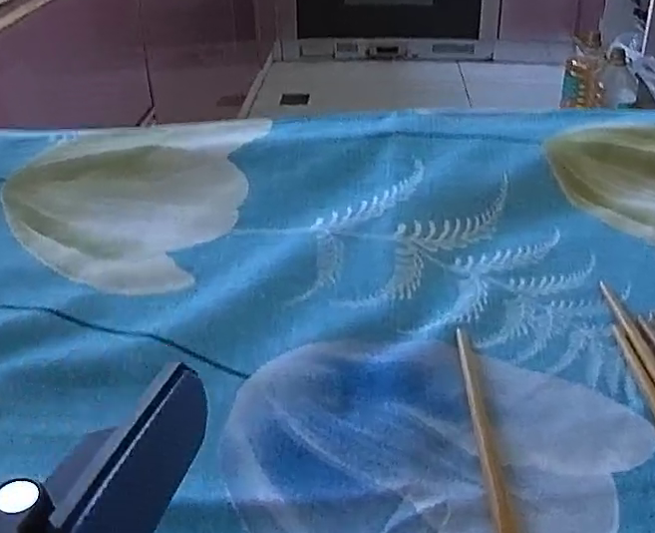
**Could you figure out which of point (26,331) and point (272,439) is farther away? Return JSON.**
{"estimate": "point (26,331)"}

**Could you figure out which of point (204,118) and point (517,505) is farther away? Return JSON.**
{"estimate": "point (204,118)"}

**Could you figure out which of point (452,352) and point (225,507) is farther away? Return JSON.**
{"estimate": "point (452,352)"}

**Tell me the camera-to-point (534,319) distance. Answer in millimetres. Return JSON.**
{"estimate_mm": 248}

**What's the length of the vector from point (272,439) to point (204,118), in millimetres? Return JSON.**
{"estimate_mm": 1407}

